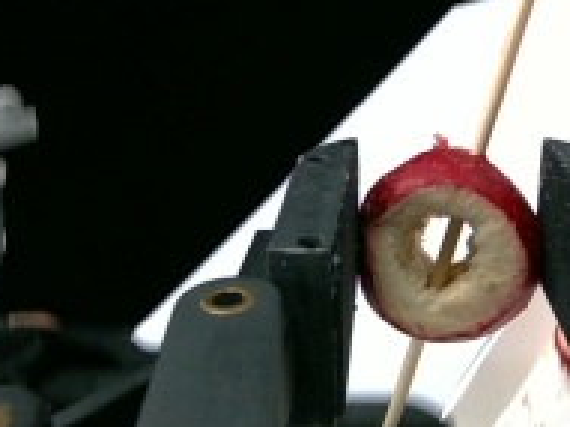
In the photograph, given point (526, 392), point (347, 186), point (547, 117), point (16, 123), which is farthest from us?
point (547, 117)

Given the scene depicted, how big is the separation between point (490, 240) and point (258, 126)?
4.683ft

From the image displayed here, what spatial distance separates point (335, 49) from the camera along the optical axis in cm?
153.8

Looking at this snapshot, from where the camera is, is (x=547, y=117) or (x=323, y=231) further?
(x=547, y=117)

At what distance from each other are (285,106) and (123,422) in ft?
4.803

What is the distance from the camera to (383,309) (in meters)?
0.087

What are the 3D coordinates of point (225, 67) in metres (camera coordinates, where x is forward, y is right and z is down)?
(1.440, -0.125, -0.323)

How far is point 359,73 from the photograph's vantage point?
5.150 feet

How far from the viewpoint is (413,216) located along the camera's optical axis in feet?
0.275

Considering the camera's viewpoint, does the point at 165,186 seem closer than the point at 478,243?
No

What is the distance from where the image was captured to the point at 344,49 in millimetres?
1547

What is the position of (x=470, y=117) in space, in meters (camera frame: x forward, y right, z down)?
(0.403, 0.120, -0.062)

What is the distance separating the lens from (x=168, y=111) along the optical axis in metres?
1.408

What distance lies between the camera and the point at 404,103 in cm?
49.9

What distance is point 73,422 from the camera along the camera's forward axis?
0.231 ft

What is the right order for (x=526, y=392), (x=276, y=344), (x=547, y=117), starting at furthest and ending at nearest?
1. (x=547, y=117)
2. (x=526, y=392)
3. (x=276, y=344)

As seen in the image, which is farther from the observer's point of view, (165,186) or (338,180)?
(165,186)

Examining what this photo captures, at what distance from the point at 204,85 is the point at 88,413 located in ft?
4.589

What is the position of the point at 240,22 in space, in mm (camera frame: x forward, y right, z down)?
(1438, -95, -424)

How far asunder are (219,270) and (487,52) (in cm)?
25.9

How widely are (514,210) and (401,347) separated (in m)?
0.215

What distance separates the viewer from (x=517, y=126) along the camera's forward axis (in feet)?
1.164
